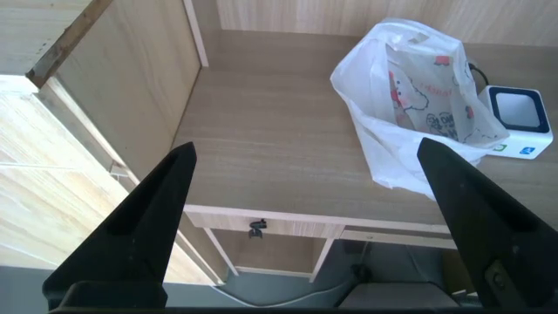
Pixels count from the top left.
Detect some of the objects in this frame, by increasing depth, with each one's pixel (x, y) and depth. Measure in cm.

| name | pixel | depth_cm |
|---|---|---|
| small black object | [123, 263] | 7.5 |
| small black object | [509, 255] | 7.7 |
| light wooden cabinet | [94, 94] | 30.1 |
| small black object | [255, 228] | 48.6 |
| white plastic bag | [404, 83] | 56.8 |

